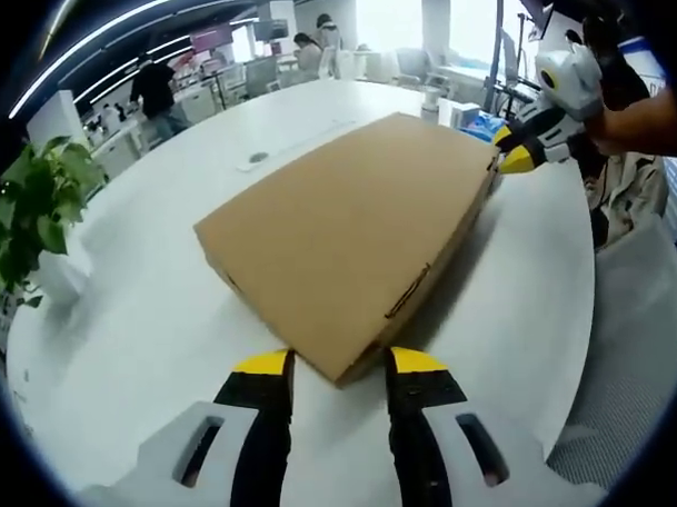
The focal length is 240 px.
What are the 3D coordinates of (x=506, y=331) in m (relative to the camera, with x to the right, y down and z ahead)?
(0.161, 0.077, 0.174)

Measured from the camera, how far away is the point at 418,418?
0.058 metres

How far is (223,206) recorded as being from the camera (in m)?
0.161

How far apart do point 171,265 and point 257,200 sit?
0.651 ft

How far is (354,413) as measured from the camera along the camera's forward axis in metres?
0.152

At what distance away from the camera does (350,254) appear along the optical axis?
0.421 ft

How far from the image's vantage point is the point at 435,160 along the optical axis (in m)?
0.187

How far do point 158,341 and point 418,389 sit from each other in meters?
0.262

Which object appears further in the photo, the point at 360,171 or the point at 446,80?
the point at 446,80

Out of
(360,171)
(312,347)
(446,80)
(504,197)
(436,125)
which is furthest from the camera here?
(446,80)

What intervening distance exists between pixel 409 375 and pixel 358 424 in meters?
0.102

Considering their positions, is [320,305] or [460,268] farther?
[460,268]

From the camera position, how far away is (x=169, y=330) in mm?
200

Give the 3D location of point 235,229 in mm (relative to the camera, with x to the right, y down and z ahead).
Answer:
(-69, -16, 145)

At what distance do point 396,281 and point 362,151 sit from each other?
0.437 feet

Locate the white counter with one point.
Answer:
[143, 316]

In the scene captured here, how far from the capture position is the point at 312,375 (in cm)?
17.3

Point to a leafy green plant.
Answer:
(27, 210)

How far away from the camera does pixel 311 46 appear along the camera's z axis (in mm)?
1998

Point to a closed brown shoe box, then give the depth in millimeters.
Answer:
[349,238], 135 millimeters
